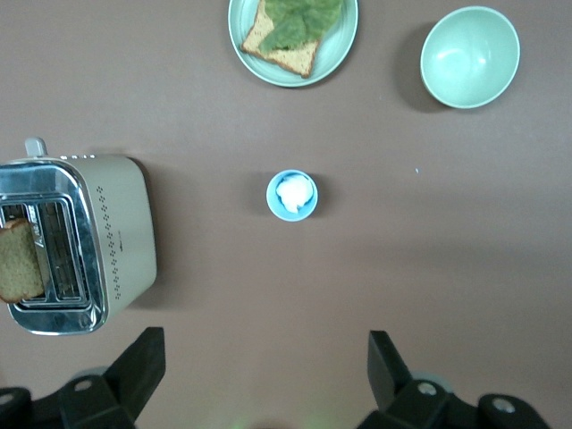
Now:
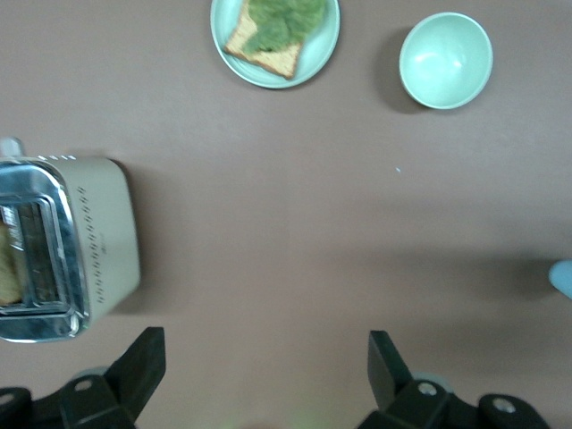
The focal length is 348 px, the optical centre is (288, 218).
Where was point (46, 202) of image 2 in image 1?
[66, 201]
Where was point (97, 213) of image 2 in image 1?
[115, 211]
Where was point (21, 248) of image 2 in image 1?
[42, 245]
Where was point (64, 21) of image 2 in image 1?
[86, 21]
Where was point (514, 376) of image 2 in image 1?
[536, 385]
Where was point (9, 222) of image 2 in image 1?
[31, 220]
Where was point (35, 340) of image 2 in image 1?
[57, 333]
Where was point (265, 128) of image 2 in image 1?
[282, 127]
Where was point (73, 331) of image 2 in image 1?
[93, 325]
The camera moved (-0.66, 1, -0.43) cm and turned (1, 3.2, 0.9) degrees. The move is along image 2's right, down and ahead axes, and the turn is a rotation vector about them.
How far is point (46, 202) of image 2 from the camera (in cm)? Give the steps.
Match in image 1: (66, 201)
Lens distortion: small
Without the rotation = (66, 201) rotated by (-1, -3.2, -0.9) degrees = (38, 210)
Shift in x = 38 - 46 = -8 px, too small to triangulate
Depth: about 43.6 cm
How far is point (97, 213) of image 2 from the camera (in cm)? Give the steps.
Match in image 1: (115, 211)
Lens distortion: small
Without the rotation = (115, 211) rotated by (-1, -3.2, -0.9) degrees = (90, 220)
Shift in x = 90 - 97 = -7 px, too small to triangulate
Depth: about 50.0 cm
